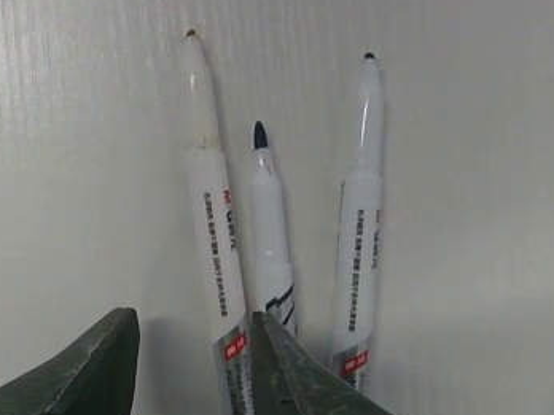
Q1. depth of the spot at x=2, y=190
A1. approx. 15.2 cm

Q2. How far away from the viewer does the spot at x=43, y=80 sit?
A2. approx. 15.3 cm

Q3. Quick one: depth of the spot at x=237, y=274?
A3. approx. 15.9 cm

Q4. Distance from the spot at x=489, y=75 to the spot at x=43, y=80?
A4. approx. 11.4 cm

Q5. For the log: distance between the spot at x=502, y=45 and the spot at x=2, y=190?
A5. approx. 13.3 cm

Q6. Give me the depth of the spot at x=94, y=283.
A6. approx. 15.5 cm

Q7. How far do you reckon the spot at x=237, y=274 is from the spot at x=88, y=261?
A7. approx. 3.8 cm

